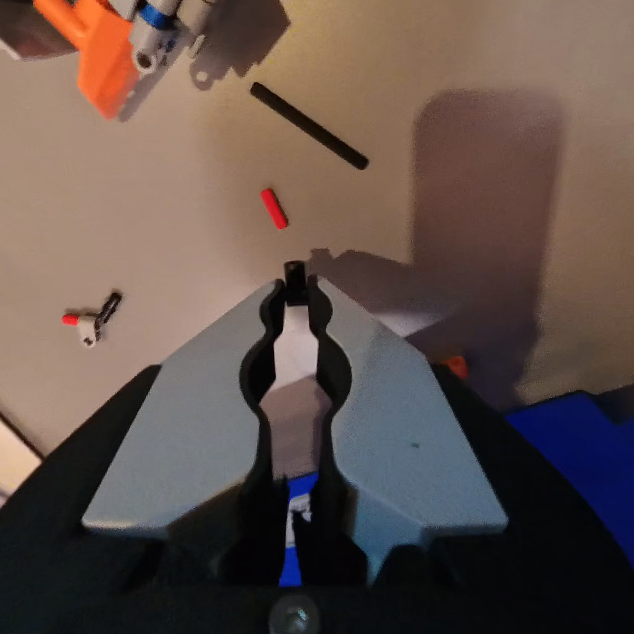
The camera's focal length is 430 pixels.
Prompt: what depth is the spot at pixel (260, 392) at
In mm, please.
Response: The camera is 103 mm from the spot at pixel (260, 392).

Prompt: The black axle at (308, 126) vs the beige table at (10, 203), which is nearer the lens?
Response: That would be the black axle.

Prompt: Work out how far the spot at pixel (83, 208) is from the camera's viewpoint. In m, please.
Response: Around 0.175 m.

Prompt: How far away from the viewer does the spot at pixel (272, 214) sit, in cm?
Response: I'd estimate 16.6 cm.

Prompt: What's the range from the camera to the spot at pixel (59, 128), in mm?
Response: Depth: 160 mm.

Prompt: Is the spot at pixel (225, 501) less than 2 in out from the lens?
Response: No.

